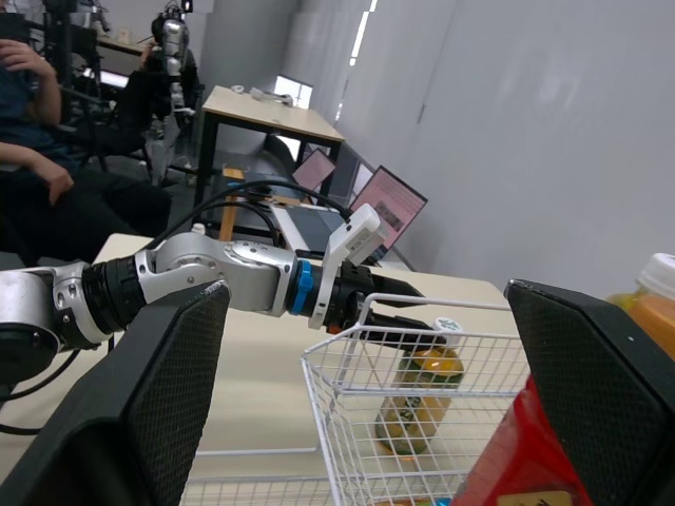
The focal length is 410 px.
Along the viewing direction, how far away is the surface at <486, 459>? Tell me briefly. Answer: Somewhere near 20.0 cm.
Is the gap between the camera and the surface at <305, 272> smaller than 60 cm? Return a boolean. Answer: True
Find the distance between the surface at <208, 261> and the camera. Tell me briefly. Answer: 32.9 cm, roughly.
what depth is the surface at <593, 475> at
Tell me briefly. Answer: 7.0 cm from the camera.
Need depth of the surface at <40, 348> from the camera. Tell me briefly. Answer: Roughly 29.6 cm from the viewpoint.
